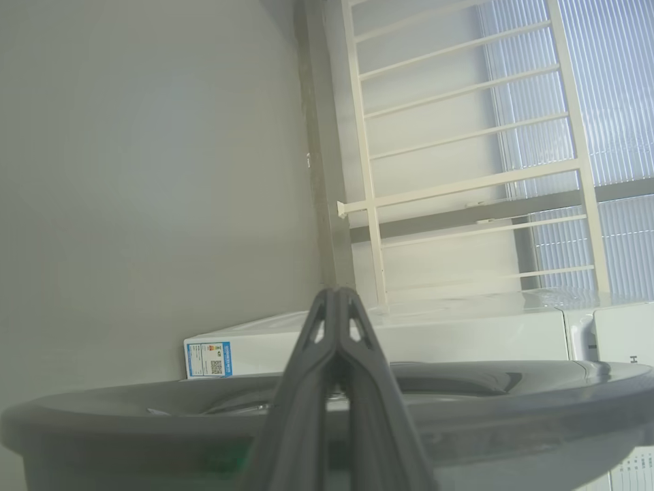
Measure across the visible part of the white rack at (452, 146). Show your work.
Real size ≈ 69.0 cm
Opposite edges: (359, 152), (585, 138)
Apparent size = √((585 − 359)² + (152 − 138)²) = 226 px
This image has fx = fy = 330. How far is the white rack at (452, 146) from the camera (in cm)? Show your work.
Distance = focal length × real size ÷ apparent size = 330 × 69.0 ÷ 226 = 100.8 cm
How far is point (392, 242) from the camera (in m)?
1.172
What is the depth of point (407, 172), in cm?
115.3
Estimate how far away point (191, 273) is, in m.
0.674
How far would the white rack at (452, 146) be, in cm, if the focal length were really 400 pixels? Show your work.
Distance = focal length × real size ÷ apparent size = 400 × 69.0 ÷ 226 = 122.1 cm
